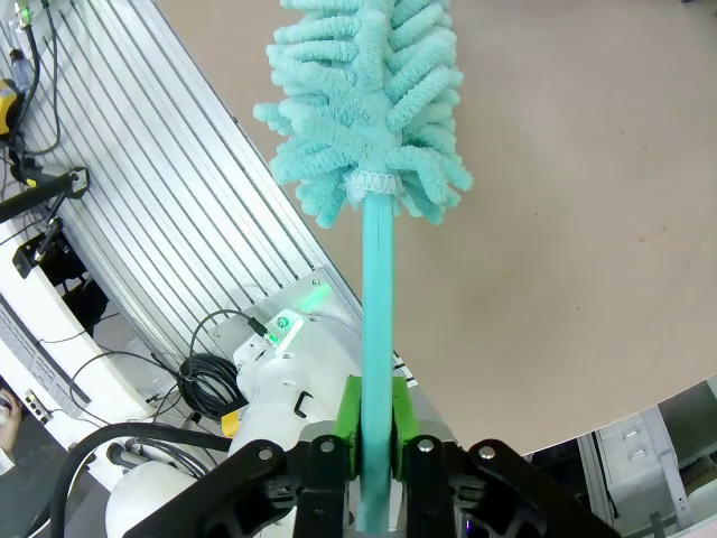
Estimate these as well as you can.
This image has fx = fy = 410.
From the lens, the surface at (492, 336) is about 37.1 cm away.
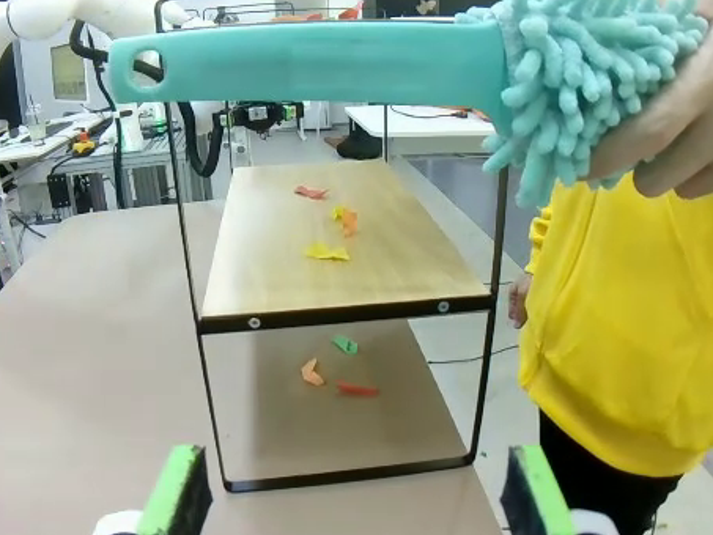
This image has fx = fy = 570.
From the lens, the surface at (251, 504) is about 41.7 cm away.
